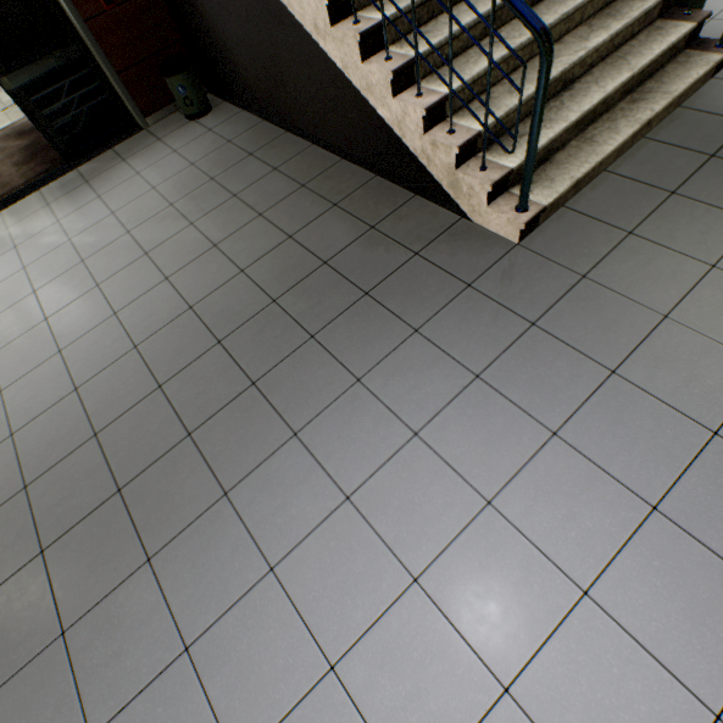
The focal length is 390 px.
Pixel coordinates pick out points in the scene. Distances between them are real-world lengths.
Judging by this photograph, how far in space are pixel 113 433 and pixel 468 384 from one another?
90.7 inches

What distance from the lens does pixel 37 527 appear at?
2.32 metres

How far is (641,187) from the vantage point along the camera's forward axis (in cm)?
281

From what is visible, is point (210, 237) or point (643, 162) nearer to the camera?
point (643, 162)

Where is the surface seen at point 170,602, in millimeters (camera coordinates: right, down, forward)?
(-956, 1206, 1943)

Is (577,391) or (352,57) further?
(352,57)

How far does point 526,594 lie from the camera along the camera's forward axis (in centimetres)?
168

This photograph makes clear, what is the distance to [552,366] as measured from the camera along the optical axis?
221cm

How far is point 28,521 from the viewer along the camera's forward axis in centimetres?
235

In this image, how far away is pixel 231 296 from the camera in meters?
3.05

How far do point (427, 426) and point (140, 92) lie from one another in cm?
557

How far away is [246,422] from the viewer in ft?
7.92

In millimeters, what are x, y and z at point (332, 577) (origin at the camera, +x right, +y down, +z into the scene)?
(-140, 1031, 1861)

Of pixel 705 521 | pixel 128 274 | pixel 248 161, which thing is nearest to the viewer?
pixel 705 521

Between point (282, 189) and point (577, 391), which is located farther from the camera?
point (282, 189)

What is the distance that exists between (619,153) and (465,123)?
1274 mm

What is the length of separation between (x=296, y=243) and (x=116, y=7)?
377 cm

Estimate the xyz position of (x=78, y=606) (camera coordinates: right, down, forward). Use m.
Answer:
(-1.47, 1.28, 2.02)

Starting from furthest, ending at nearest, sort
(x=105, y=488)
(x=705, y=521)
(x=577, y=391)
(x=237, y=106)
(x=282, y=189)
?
(x=237, y=106)
(x=282, y=189)
(x=105, y=488)
(x=577, y=391)
(x=705, y=521)

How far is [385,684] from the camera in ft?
5.28

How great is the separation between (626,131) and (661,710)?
3.43m

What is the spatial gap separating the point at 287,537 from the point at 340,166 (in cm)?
326

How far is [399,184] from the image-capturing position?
3.39 metres
